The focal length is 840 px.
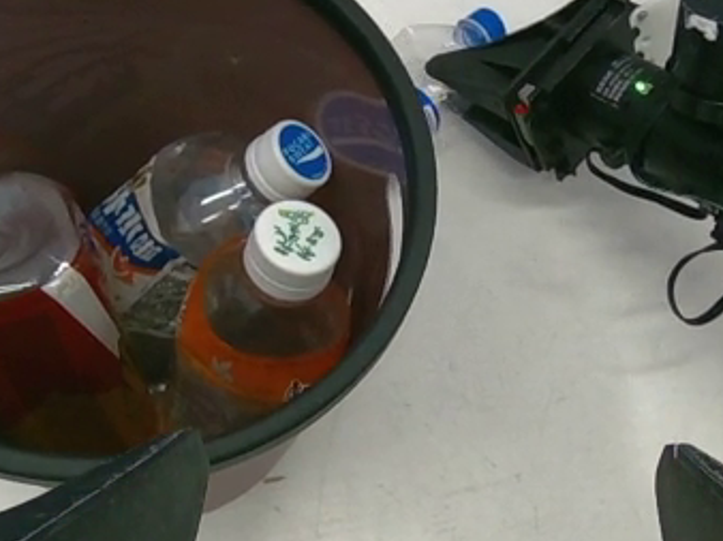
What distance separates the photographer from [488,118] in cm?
54.9

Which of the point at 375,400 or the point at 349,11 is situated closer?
the point at 349,11

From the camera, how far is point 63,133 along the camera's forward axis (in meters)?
0.38

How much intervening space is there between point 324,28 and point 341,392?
13.4 cm

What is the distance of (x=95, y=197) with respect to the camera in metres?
0.41

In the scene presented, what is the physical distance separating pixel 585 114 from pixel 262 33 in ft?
0.73

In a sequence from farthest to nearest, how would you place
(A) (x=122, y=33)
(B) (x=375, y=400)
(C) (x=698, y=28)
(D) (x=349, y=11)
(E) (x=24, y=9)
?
(B) (x=375, y=400)
(C) (x=698, y=28)
(A) (x=122, y=33)
(E) (x=24, y=9)
(D) (x=349, y=11)

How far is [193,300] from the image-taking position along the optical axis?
1.025ft

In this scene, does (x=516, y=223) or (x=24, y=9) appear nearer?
(x=24, y=9)

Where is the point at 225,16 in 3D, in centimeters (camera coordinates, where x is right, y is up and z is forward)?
(-4.9, 9.2, 32.6)

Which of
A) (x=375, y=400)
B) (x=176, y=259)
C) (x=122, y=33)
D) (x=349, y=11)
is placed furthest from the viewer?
(x=375, y=400)

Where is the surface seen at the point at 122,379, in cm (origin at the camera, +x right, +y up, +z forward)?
(-10.0, -4.7, 36.7)

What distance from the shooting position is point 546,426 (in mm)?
514

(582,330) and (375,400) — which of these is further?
(582,330)

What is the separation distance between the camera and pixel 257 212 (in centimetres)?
34.7

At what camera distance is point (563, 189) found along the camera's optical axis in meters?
0.59

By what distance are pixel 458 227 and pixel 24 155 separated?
0.28 meters

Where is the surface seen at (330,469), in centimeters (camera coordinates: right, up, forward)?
(-1.8, -11.5, 48.3)

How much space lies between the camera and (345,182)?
340 mm

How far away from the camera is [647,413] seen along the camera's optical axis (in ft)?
1.73

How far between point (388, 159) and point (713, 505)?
0.21m

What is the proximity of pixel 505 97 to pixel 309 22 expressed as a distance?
0.676 ft
